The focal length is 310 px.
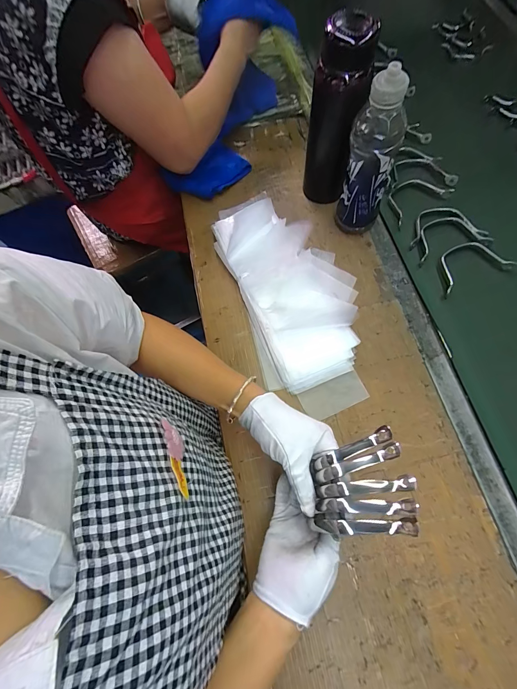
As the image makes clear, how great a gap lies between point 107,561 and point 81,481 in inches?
1.92

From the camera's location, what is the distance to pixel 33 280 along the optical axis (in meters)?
0.22

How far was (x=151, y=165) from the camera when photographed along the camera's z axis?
1.837 ft

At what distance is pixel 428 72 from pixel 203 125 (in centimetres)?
53.0

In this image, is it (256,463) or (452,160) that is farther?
(452,160)

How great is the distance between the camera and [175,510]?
0.768 ft

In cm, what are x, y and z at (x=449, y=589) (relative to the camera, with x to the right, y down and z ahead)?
(22.5, 29.0, 35.4)

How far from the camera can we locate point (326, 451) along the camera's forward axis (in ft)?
1.04

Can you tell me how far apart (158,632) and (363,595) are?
283mm

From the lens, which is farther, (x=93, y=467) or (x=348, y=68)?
(x=348, y=68)

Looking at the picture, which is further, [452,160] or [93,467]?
[452,160]

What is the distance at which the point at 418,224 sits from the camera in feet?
1.75

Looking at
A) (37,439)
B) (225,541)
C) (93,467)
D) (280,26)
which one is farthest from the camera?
(280,26)

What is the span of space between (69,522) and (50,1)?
546 millimetres

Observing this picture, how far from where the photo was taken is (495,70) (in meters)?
0.70

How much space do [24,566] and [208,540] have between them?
0.487 feet

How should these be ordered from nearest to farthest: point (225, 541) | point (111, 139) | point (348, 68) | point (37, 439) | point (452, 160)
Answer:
point (37, 439)
point (225, 541)
point (348, 68)
point (111, 139)
point (452, 160)

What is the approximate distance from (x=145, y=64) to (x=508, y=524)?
0.78 metres

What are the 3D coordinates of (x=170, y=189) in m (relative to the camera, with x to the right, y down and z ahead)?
(-0.171, -0.303, 0.611)

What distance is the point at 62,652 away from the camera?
5.67 inches

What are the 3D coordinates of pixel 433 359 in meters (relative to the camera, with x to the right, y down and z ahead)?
(0.262, 0.023, 0.457)

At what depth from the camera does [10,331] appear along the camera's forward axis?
20.0cm

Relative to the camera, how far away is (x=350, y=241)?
0.55 m
